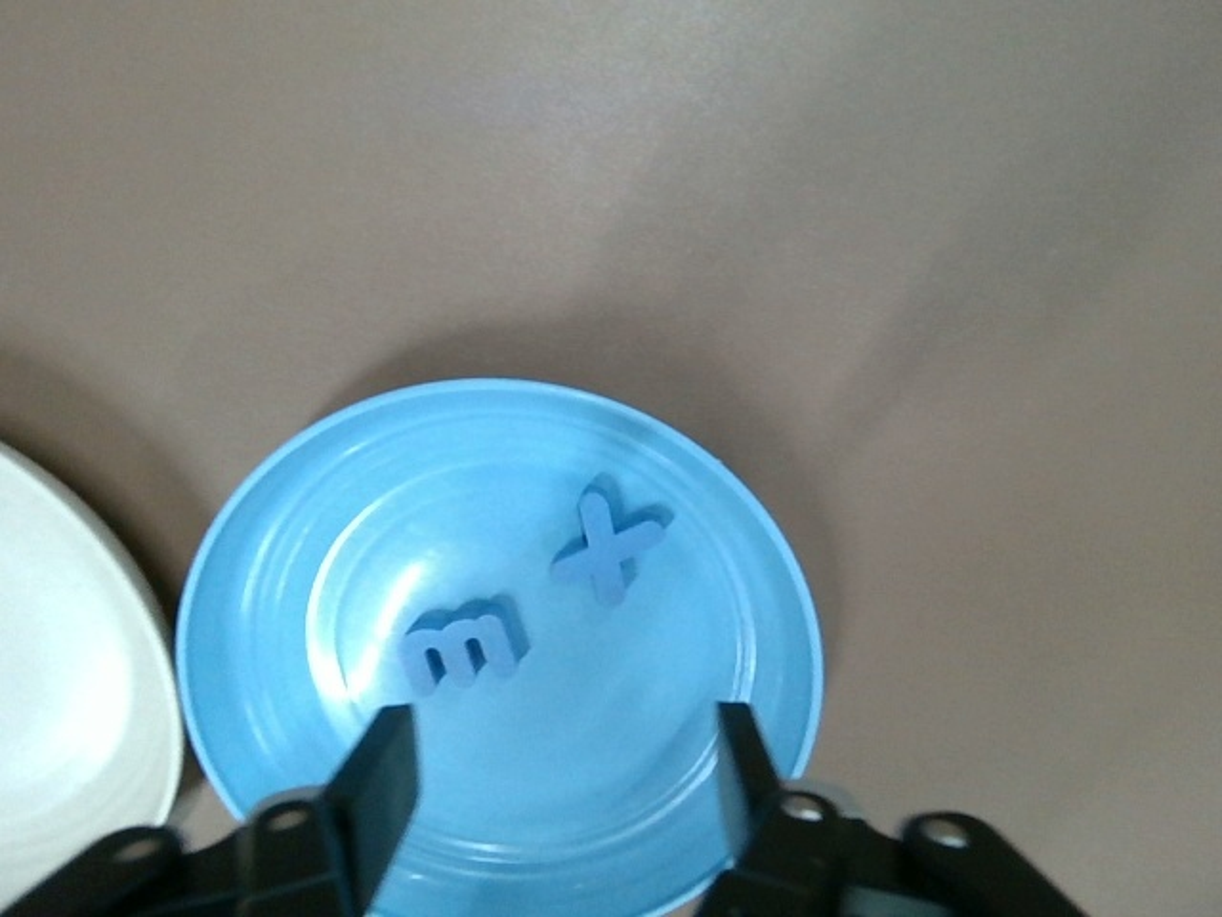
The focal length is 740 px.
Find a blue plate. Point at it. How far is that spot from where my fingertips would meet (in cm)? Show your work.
Where the fingertips would meet: pixel (566, 730), depth ≈ 16.4 cm
Blue plate: pixel (516, 558), depth ≈ 23.9 cm
Forward = object depth - fingertip depth = 23.9 - 16.4 = 7.5 cm
Right of the fingertips ≈ -2.1 cm
Down from the fingertips ≈ -2.8 cm
Straight-line distance = sqrt(forward^2 + right^2 + down^2) = sqrt(7.5^2 + (-2.1)^2 + (-2.8)^2) = 8.3 cm
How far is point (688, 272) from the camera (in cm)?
21.9
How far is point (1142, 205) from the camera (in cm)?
21.5
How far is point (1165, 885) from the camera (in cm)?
28.1
